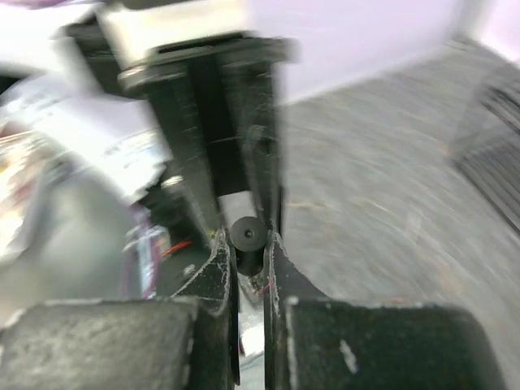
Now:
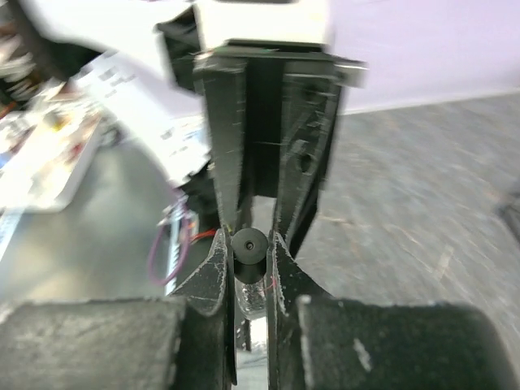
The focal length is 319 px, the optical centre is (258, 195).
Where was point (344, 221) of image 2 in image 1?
[312, 204]
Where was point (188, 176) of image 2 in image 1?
[145, 189]
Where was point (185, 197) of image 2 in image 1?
[147, 212]
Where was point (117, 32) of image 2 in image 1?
[26, 48]
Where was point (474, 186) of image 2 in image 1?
[427, 145]
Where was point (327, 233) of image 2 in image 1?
[299, 219]
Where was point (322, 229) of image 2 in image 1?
[294, 216]
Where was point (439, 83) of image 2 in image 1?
[375, 56]
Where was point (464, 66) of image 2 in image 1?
[394, 36]
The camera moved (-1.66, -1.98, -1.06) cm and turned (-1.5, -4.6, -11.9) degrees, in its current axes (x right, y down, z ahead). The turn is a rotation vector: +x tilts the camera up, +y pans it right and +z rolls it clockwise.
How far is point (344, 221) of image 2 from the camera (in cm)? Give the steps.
In image 1: (312, 204)
Lens distortion: small
With the camera's turn undone = (312, 204) rotated by (1.5, 4.6, 11.9) degrees = (336, 210)
Shift in y = 210 − 221 = -11 px
Pixels from centre = 210 − 195 = 15 px
Depth = (focal length × move down − pixels from centre × move ahead) ÷ shift = (319 × (-1.98) − 15 × (-1.06)) ÷ (-11) = (-631.62 − (-15.9)) ÷ (-11) = -615.72 ÷ (-11) = 56.0 cm
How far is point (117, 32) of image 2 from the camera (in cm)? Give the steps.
In image 1: (26, 48)
Lens distortion: small
With the camera's turn undone = (26, 48) rotated by (1.5, 4.6, 11.9) degrees = (94, 5)
Shift in y = 5 − 32 = -27 px
Pixels from centre = 5 − 195 = -190 px
Depth = (focal length × move down − pixels from centre × move ahead) ÷ shift = (319 × (-1.98) − (-190) × (-1.06)) ÷ (-27) = (-631.62 − 201.4) ÷ (-27) = -833.02 ÷ (-27) = 30.9 cm
